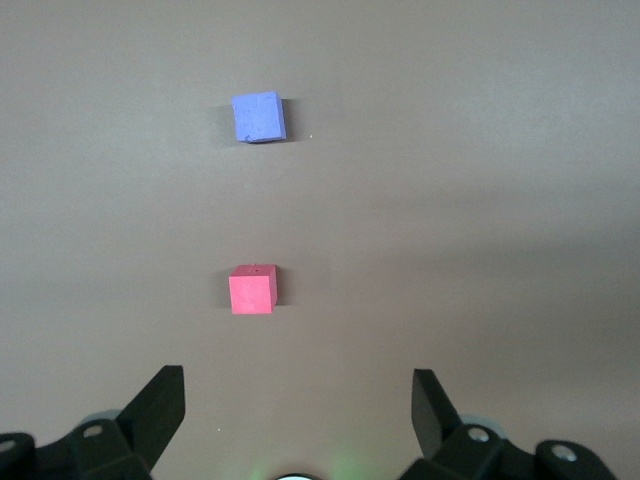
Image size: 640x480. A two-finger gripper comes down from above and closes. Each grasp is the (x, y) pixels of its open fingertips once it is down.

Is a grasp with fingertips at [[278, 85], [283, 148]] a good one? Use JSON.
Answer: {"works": true}

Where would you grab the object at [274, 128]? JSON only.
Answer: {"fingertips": [[233, 122], [289, 115]]}

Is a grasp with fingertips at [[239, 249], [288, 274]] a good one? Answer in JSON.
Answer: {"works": false, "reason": "slips"}

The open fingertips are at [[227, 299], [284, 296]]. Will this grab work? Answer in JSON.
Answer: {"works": true}

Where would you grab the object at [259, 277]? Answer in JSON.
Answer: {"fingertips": [[228, 290], [283, 297]]}

